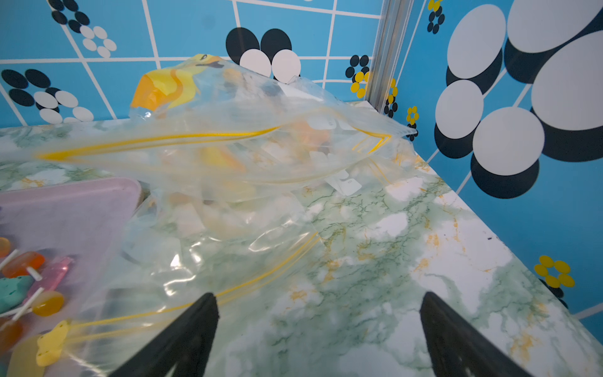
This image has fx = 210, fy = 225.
The lilac tray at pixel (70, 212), left or right of the fingertips, and how much (centimetres)? left: 24.1 centimeters
The lilac tray: still ahead of the fingertips after they advance 5 centimeters in the direction they face? Reply YES or NO. YES
